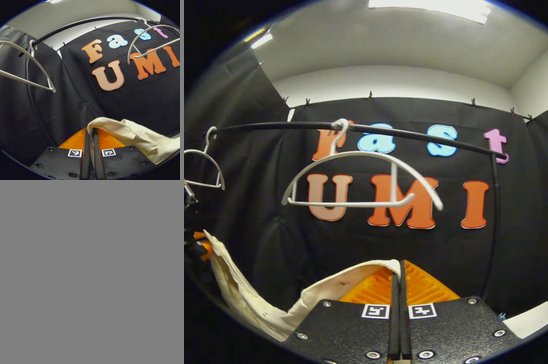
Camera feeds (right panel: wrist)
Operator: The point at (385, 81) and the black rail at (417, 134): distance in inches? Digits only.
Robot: 71.8
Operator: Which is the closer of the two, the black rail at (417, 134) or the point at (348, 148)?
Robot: black rail at (417, 134)
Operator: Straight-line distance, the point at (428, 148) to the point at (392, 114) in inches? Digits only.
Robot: 15.5
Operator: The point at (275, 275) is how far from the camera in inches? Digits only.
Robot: 30.5
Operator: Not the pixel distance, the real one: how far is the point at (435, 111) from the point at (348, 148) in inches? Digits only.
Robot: 27.0
